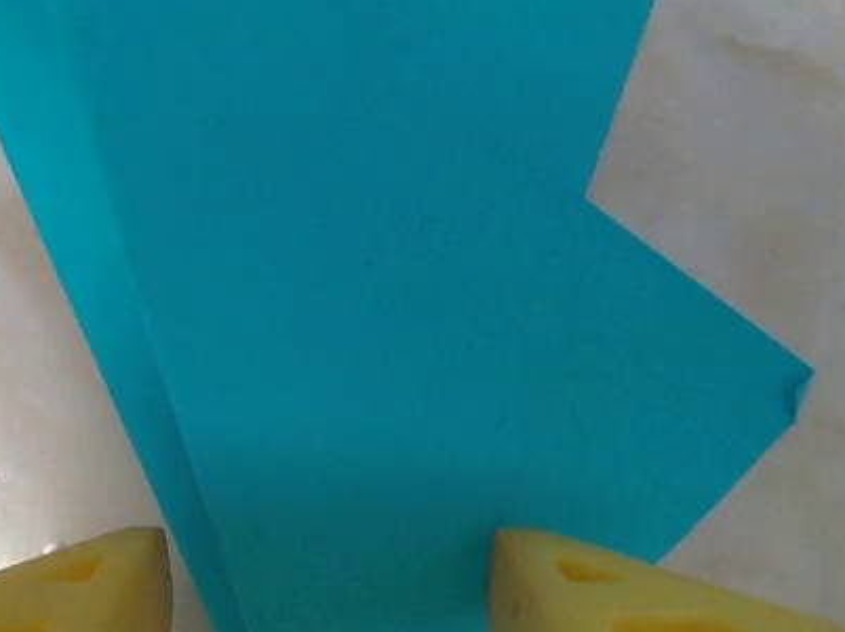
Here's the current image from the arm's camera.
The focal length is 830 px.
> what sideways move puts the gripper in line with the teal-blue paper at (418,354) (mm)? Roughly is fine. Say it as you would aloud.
Right twelve millimetres.
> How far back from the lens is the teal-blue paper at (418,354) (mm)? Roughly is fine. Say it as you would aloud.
One hundred ten millimetres.
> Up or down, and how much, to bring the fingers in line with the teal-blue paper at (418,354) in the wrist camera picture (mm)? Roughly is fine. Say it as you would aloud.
Up thirteen millimetres.
